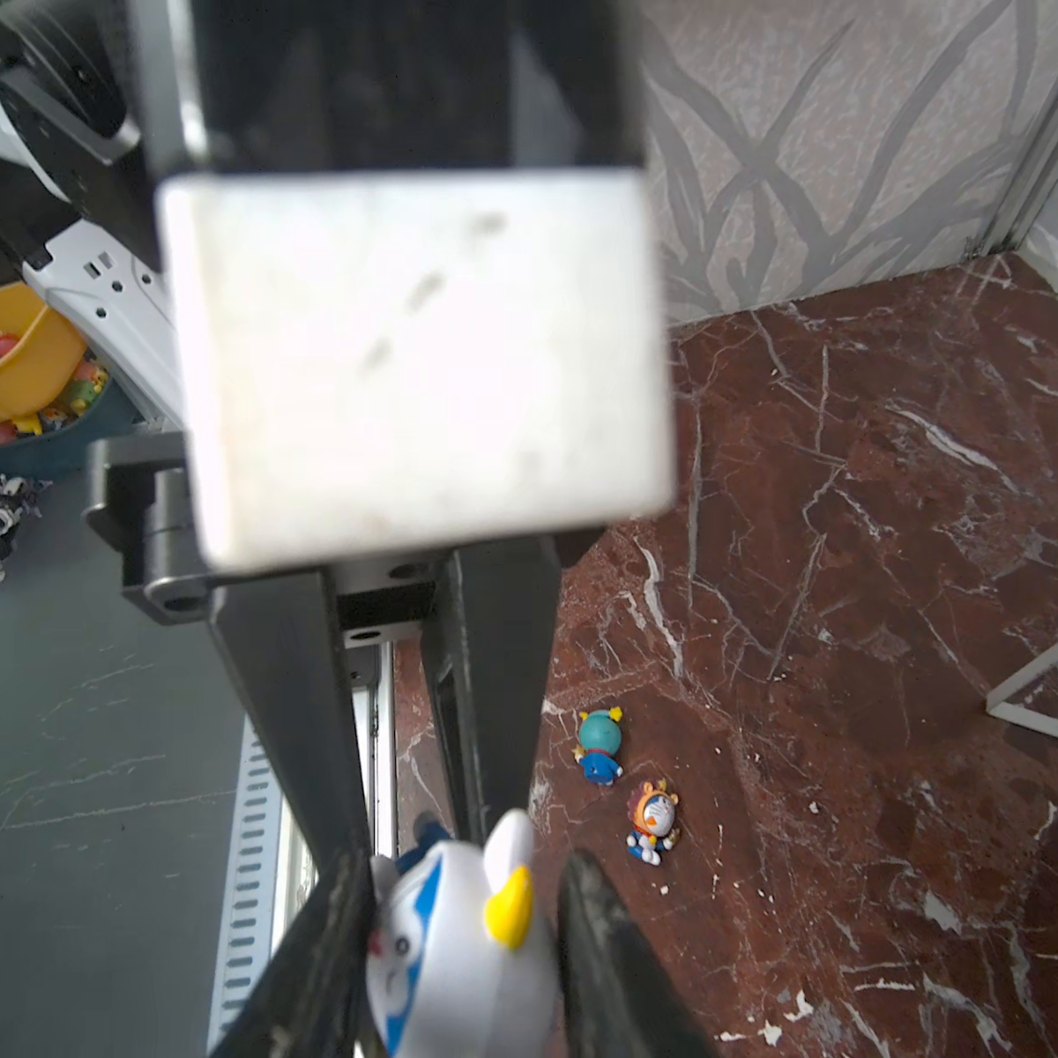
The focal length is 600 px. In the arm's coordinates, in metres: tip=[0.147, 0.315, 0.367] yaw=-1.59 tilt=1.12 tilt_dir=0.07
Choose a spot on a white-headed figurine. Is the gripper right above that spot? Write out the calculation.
White-headed figurine: pixel (461, 967)
Going straight down, the gripper lands at: (447, 873)
Gap right in the image ≈ 0.003 m
Gap up in the image ≈ -0.012 m
Image right, in the arm's axes = (cos(yaw), sin(yaw)) = (cos(-1.59), sin(-1.59)) = (-0.019, -1.000)
Image up, in the arm's axes = (-sin(yaw), cos(yaw)) = (1.000, -0.019)
Move = gap right · image right + gap up · image up = 0.003 · (-0.019, -1.000) + (-0.012) · (1.000, -0.019) = (-0.012, -0.003) m
Target = tip + move = (0.147, 0.315) + (-0.012, -0.003) = (0.135, 0.312) m
Length of the move = √((-0.012)² + (-0.003)²) = 0.012 m
Lined up (within 0.02 m)? 0.012 < 0.02, so yes
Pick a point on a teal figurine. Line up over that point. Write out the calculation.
Teal figurine: pixel (596, 736)
Going straight down, the gripper lands at: (447, 873)
Gap right in the image ≈ 0.046 m
Gap up in the image ≈ 0.133 m
Image right, in the arm's axes = (cos(yaw), sin(yaw)) = (cos(-1.59), sin(-1.59)) = (-0.019, -1.000)
Image up, in the arm's axes = (-sin(yaw), cos(yaw)) = (1.000, -0.019)
Move = gap right · image right + gap up · image up = 0.046 · (-0.019, -1.000) + 0.133 · (1.000, -0.019) = (0.132, -0.049) m
Target = tip + move = (0.147, 0.315) + (0.132, -0.049) = (0.279, 0.266) m
Length of the move = √(0.132² + (-0.049)²) = 0.141 m
Lined up to begin with (within 0.02 m)? 0.141 ≥ 0.02, so no
